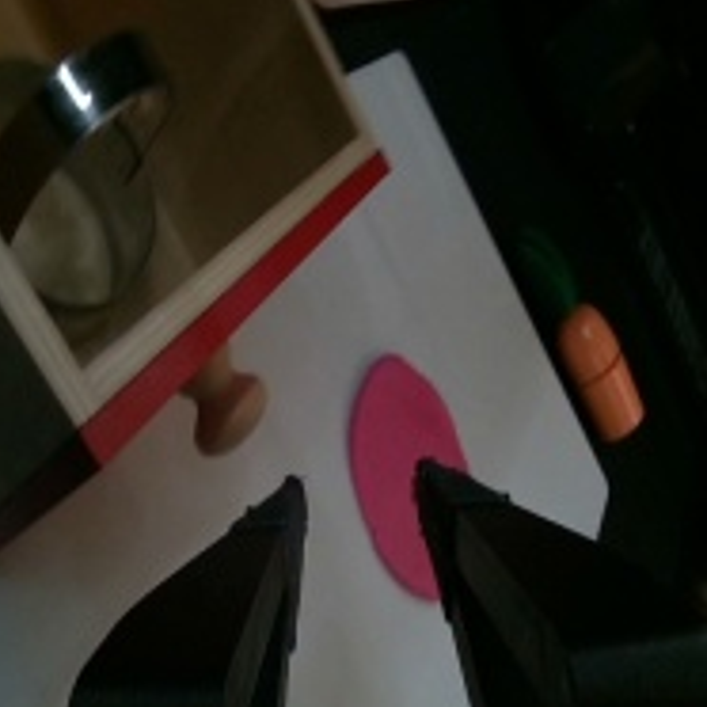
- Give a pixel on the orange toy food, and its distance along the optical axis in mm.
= 598,366, 410 millimetres
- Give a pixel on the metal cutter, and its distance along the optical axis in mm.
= 77,146, 122 millimetres
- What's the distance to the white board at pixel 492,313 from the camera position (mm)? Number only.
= 373
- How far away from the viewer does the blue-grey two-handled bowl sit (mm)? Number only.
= Not visible.
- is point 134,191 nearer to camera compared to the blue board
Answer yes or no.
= Not in frame.
